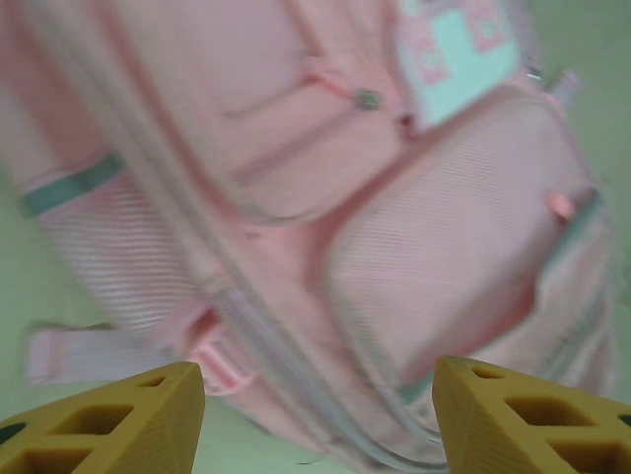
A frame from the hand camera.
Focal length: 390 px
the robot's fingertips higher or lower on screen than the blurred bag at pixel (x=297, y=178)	lower
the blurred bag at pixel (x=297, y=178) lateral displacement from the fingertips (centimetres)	0.9 left
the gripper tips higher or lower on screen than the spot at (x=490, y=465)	higher
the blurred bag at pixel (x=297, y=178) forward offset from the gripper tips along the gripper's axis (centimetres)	11.0
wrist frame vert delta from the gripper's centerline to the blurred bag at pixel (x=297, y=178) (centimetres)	1.5 up
